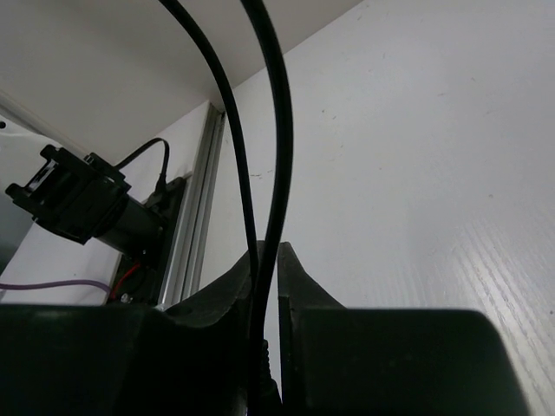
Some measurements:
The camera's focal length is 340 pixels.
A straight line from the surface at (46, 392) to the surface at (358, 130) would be 330 mm long.
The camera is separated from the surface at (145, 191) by 537 mm.
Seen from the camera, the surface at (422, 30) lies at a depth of 368 mm.
